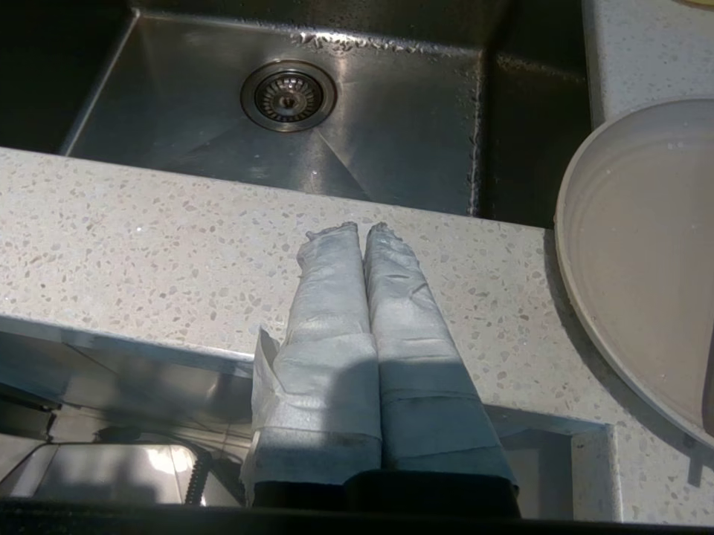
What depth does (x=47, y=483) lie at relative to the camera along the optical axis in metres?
0.738

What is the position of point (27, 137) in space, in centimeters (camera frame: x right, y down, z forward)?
(-34.1, -13.5, 46.9)

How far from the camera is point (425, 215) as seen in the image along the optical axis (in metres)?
0.270

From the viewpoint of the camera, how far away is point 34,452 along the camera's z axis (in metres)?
0.758

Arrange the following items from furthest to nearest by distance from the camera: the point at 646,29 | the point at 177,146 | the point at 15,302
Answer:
the point at 177,146, the point at 646,29, the point at 15,302

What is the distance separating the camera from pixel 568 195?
0.256 metres

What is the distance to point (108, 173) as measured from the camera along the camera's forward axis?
26.7cm

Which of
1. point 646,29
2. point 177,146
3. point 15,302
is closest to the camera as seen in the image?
point 15,302

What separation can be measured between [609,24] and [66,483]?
36.15 inches

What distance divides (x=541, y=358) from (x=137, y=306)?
20.1 centimetres

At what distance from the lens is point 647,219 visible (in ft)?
0.880

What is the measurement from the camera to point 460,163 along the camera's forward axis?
565mm

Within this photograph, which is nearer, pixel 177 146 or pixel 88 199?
pixel 88 199

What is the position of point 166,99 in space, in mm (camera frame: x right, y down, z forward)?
(-239, -211, 583)

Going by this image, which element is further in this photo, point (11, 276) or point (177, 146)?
point (177, 146)

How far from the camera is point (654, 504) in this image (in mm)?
218

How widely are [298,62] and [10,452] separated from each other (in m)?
1.006

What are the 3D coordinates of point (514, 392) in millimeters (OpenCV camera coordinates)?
(73, 59, 233)

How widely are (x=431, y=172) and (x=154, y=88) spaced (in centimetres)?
36.1

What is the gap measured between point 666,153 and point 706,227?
0.045 m

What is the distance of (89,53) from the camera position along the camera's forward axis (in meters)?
0.554

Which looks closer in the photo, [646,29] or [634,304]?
[634,304]

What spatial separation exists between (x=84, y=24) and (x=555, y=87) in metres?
0.518
